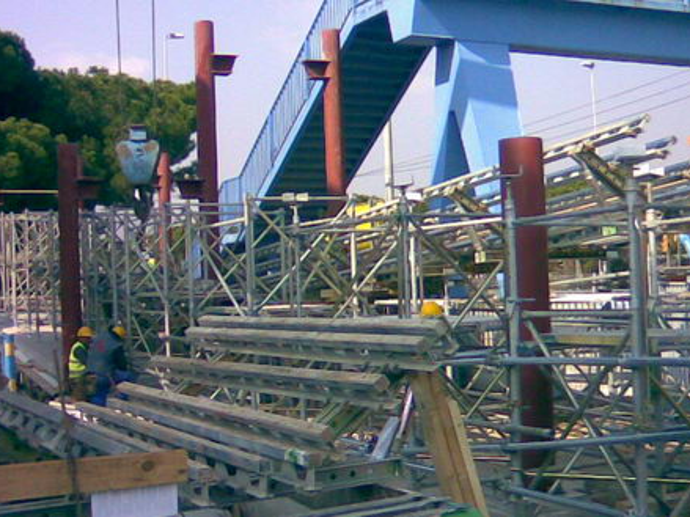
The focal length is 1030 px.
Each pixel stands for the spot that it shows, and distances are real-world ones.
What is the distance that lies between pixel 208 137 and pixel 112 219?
3.08m

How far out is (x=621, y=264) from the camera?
23572mm

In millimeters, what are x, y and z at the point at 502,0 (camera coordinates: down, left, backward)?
(-4478, -2727, -18026)

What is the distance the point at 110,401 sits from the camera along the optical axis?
25.6 feet

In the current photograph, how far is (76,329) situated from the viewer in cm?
1669

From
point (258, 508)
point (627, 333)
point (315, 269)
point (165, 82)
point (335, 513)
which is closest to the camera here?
point (335, 513)

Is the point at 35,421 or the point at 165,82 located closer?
the point at 35,421

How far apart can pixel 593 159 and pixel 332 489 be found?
18.4 ft

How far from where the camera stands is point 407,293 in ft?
34.4

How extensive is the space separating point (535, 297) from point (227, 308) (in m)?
6.77

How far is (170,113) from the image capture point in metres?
41.5

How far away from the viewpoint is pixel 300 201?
15237mm

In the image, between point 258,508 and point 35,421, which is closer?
point 35,421

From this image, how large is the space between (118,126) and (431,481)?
3061 centimetres

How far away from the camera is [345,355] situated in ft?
20.8

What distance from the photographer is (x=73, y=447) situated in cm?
420

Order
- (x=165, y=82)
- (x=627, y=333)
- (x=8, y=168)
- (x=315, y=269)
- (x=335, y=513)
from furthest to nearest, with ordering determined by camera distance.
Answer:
(x=165, y=82), (x=8, y=168), (x=315, y=269), (x=627, y=333), (x=335, y=513)

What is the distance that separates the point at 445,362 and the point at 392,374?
0.62 metres

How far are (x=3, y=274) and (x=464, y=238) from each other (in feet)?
51.5

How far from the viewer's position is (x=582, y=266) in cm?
2672

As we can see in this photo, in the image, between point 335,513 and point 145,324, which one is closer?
point 335,513

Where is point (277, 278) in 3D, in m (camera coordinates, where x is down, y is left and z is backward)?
(0.35, 1.17, -17.78)

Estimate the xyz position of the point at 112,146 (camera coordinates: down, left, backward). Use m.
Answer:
(-4.12, 8.59, -37.82)
